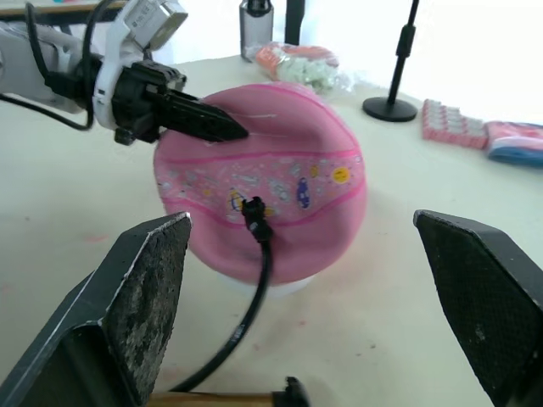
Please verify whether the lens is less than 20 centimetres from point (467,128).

No

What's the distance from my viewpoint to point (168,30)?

26.1 centimetres

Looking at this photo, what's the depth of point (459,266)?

7.9 centimetres

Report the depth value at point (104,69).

25.1 centimetres

